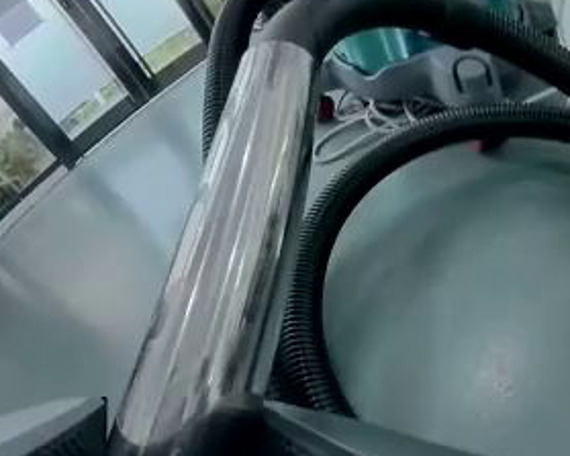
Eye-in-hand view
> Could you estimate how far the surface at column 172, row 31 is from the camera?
2231mm.
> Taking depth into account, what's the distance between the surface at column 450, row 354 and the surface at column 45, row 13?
2767mm.
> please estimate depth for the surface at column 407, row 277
304mm.
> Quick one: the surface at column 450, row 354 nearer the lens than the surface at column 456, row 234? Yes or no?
Yes.
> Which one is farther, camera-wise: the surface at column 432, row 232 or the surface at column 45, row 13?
The surface at column 45, row 13.
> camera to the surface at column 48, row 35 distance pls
1610mm.
